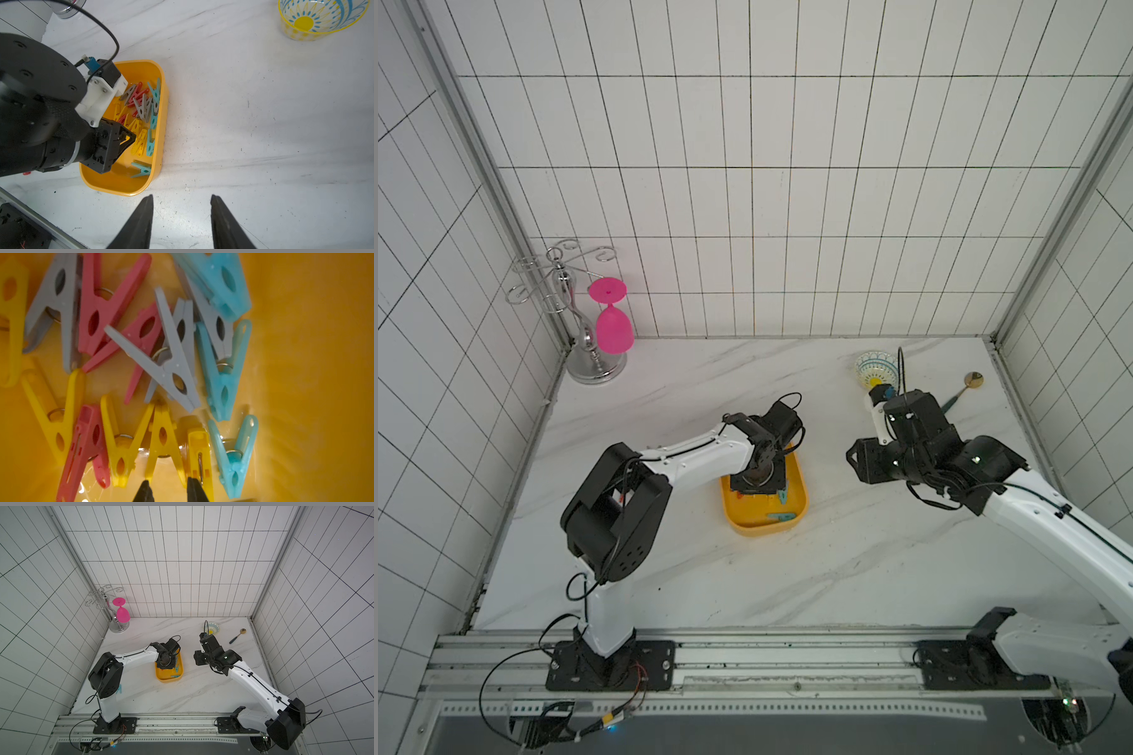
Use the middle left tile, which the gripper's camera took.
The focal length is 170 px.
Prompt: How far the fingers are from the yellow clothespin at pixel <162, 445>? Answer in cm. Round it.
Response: My estimate: 2 cm.

